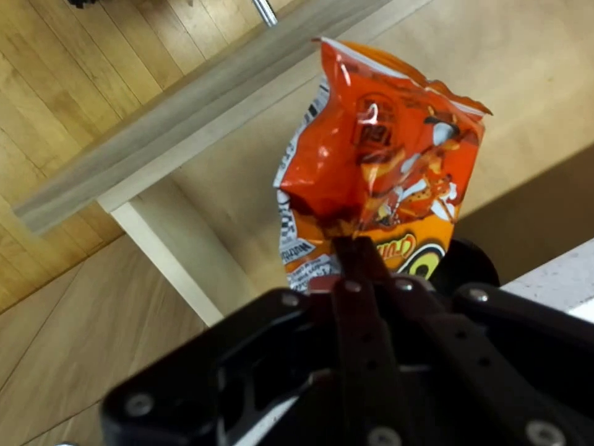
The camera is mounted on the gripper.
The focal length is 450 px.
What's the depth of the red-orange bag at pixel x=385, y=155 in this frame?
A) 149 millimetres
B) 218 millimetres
A
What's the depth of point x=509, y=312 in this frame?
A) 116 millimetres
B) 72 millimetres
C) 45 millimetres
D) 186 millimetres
A
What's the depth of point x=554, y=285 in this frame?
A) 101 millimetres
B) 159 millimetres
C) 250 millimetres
C
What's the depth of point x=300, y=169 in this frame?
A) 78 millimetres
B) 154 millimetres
B
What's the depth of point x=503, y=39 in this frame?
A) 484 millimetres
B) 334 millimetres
B
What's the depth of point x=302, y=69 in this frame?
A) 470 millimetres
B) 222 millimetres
B
